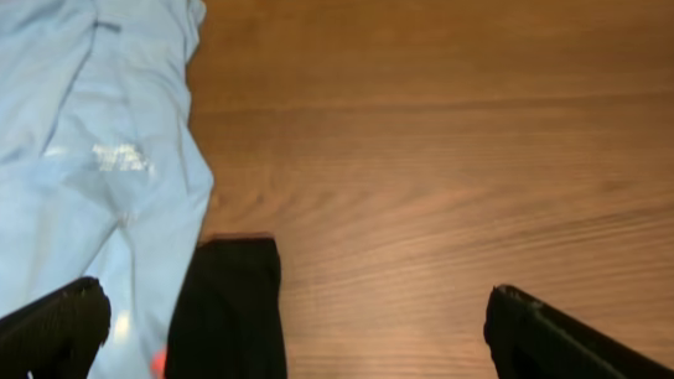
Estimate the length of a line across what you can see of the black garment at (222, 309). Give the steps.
Real span ≈ 7.9 cm
Edge pixels: (176, 309), (278, 309)
Span in the image = 278 - 176 = 102 px
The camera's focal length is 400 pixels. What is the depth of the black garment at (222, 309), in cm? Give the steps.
Depth = focal length × real span / span in the image = 400 × 7.9 / 102 = 31.0 cm
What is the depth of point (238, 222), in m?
0.359
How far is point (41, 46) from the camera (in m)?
0.419
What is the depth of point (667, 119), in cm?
39.6
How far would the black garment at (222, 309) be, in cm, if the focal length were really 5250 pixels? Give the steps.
Depth = focal length × real span / span in the image = 5250 × 7.9 / 102 = 406.6 cm
